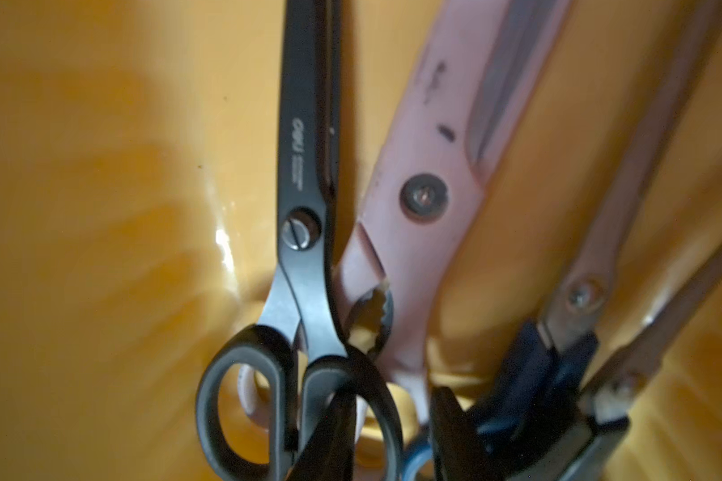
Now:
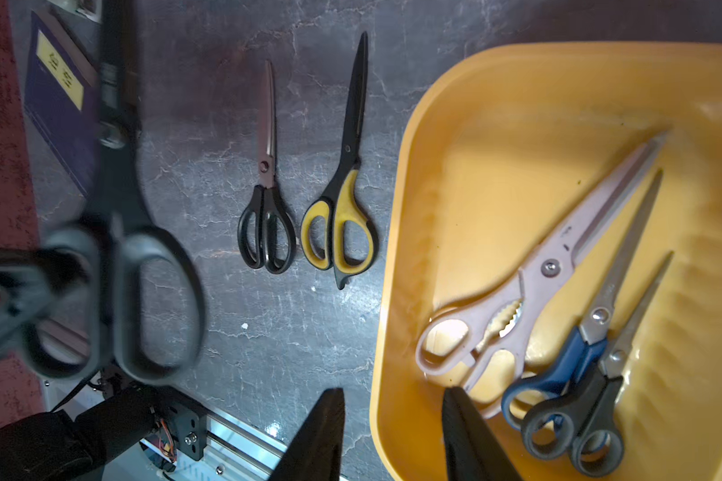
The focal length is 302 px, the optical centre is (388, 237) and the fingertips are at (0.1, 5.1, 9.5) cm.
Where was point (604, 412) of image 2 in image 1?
[580, 479]
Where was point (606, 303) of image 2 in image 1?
[599, 268]
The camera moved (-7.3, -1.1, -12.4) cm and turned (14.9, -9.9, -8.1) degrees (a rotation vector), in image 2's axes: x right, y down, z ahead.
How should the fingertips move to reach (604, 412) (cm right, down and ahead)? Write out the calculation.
Match in image 1: (580, 479)
Lens distortion: small
With the camera's turn undone = (580, 479) rotated by (-14.9, 9.9, 8.1) degrees = (692, 761)
Disparity in y = 761 − 412 = 349 px
Pixels from centre = 761 − 237 = 524 px
Depth = (focal length × move down − pixels from centre × move ahead) ÷ disparity = (302 × (-1.1) − 524 × (-12.4)) ÷ 349 = (-332.2 − (-6497.6)) ÷ 349 = 6165.4 ÷ 349 = 17.7 cm
Right of the camera ≈ 12.7 cm
Down from the camera ≈ 9.7 cm
From the fingertips = (right, down, depth) − fingertips = (12.7, 9.7, 17.7) − (0.1, 5.1, 9.5) = (12.6, 4.6, 8.2) cm
Would closing now pinch that exact spot? no
